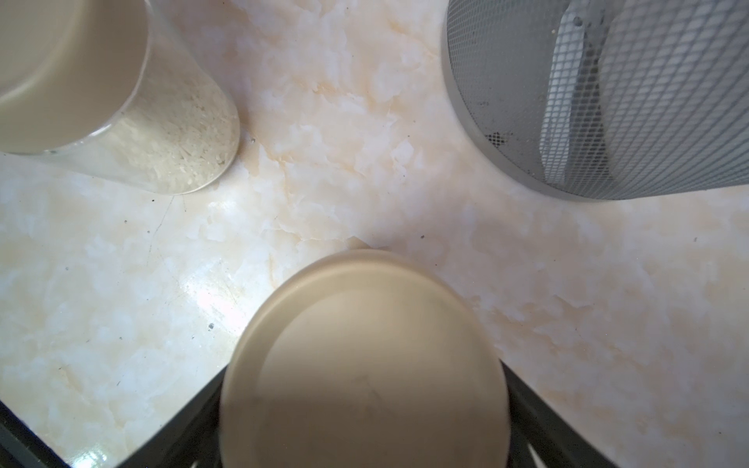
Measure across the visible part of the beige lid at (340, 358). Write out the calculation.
True size ≈ 7.1 cm
Edges: (231, 358), (497, 358)
Size in the image = 497 − 231 = 266 px
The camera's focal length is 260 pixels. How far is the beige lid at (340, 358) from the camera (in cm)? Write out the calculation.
Distance = focal length × true size / size in the image = 260 × 7.1 / 266 = 6.9 cm
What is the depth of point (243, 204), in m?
0.19
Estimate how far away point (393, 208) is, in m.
0.19
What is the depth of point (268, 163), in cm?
19.2
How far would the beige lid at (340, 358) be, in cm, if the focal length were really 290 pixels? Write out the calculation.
Distance = focal length × true size / size in the image = 290 × 7.1 / 266 = 7.7 cm
